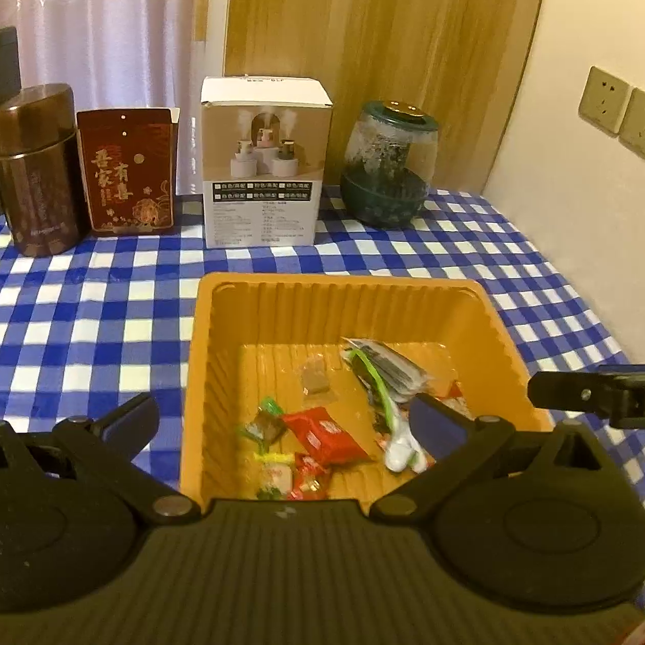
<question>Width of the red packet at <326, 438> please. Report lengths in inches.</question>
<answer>1.2 inches</answer>
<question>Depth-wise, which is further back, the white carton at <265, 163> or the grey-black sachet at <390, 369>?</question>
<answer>the white carton</answer>
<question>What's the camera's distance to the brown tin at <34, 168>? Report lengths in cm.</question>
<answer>33.3 centimetres</answer>
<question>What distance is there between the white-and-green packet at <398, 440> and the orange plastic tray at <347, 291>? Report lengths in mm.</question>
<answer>137 millimetres</answer>
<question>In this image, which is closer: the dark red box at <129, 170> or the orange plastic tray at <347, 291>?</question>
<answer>the orange plastic tray</answer>
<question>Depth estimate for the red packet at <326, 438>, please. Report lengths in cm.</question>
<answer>26.1 centimetres</answer>
